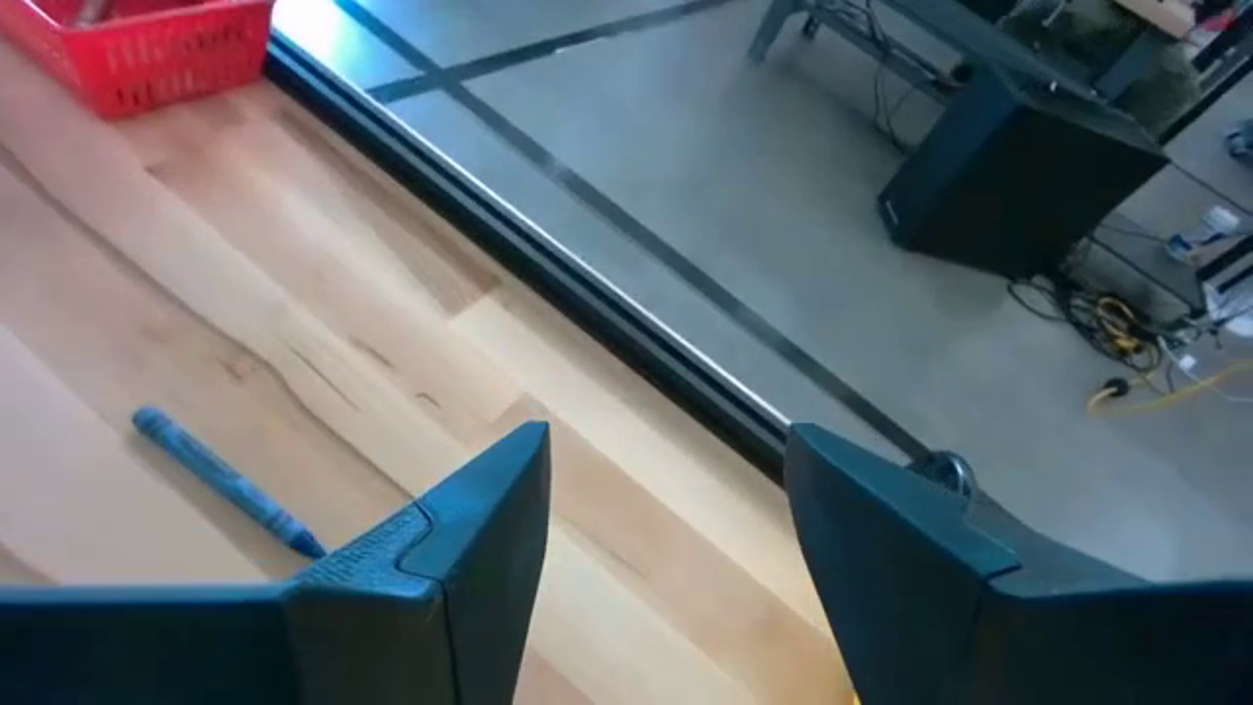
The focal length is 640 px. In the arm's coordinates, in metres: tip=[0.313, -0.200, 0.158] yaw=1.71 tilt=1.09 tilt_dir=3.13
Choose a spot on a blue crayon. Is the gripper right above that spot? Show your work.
Blue crayon: at (224, 480)
Going straight down, the gripper lands at: (522, 690)
Offset right in the picture ≈ -0.121 m
Offset up in the picture ≈ 0.059 m
Picture right, in the arm's axes = (cos(yaw), sin(yaw)) = (cos(1.71), sin(1.71)) = (-0.139, 0.990)
Picture up, in the arm's axes = (-sin(yaw), cos(yaw)) = (-0.990, -0.139)
Move = offset right · picture right + offset up · picture up = -0.121 · (-0.139, 0.990) + 0.059 · (-0.990, -0.139) = (-0.042, -0.128) m
New position = tip + move = (0.313, -0.200) + (-0.042, -0.128) = (0.271, -0.328) m
Distance to move = √((-0.042)² + (-0.128)²) = 0.135 m
Lined up (within 0.02 m)? 0.135 ≥ 0.02, so no
